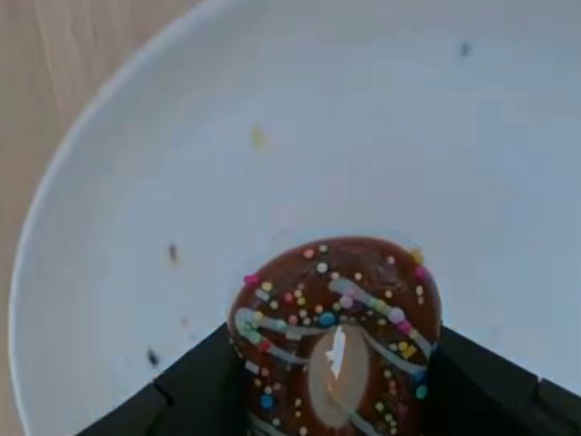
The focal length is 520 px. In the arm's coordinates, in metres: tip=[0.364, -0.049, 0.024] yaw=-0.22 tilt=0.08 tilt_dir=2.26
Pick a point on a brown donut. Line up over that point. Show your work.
Brown donut: pixel (334, 367)
Spot straight below the gripper: (321, 330)
Error right in the image ≈ 0.001 m
Error up in the image ≈ 0.004 m
Image right, in the arm's axes = (cos(yaw), sin(yaw)) = (cos(-0.22), sin(-0.22)) = (0.976, -0.218)
Image up, in the arm's axes = (-sin(yaw), cos(yaw)) = (0.218, 0.976)
Move = error right × image right + error up × image up = 0.001 × (0.976, -0.218) + 0.004 × (0.218, 0.976) = (0.002, 0.004) m
New position = tip + move = (0.364, -0.049) + (0.002, 0.004) = (0.366, -0.045) m
Length of the move = √(0.002² + 0.004²) = 0.004 m
Lined up already (within 0.02 m)? 0.004 < 0.02, so yes
